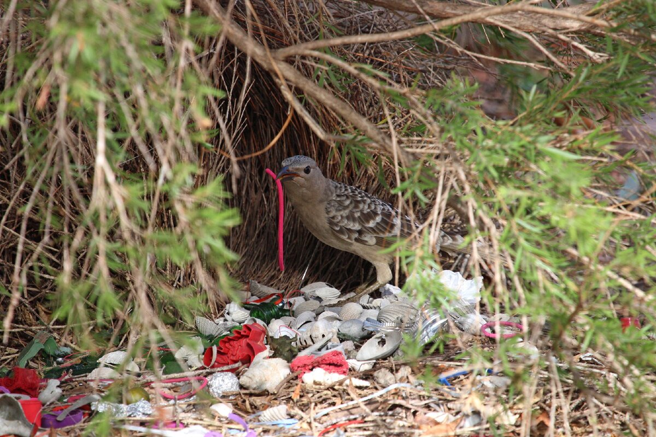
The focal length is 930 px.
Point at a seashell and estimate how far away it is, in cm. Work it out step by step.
Pixel: (331, 378)
Opposite edges: (303, 375), (370, 384)
Size in pixels = sqrt((370 - 303)**2 + (384 - 375)**2) = 68 px
Physical size ~ 8.2 cm
Distance = focal length * physical size / size in pixels = 930 * 8.2 / 68 = 112.1 cm
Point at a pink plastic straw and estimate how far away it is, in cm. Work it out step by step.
Pixel: (279, 218)
Opposite edges: (269, 168), (282, 270)
Size in pixels = sqrt((282 - 269)**2 + (270 - 168)**2) = 103 px
Physical size ~ 16.1 cm
Distance = focal length * physical size / size in pixels = 930 * 16.1 / 103 = 145.4 cm
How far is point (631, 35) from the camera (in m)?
0.99
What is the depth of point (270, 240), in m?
1.74
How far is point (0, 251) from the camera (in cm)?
123.2
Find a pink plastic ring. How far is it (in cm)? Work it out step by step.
Pixel: (182, 381)
Opposite edges: (157, 391), (206, 383)
Size in pixels = sqrt((206 - 157)**2 + (391 - 383)**2) = 50 px
Physical size ~ 6.0 cm
Distance = focal length * physical size / size in pixels = 930 * 6.0 / 50 = 111.6 cm
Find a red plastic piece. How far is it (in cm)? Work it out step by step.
Pixel: (236, 347)
Opposite edges: (203, 364), (265, 332)
Size in pixels = sqrt((265 - 203)**2 + (364 - 332)**2) = 70 px
Physical size ~ 8.8 cm
Distance = focal length * physical size / size in pixels = 930 * 8.8 / 70 = 116.9 cm
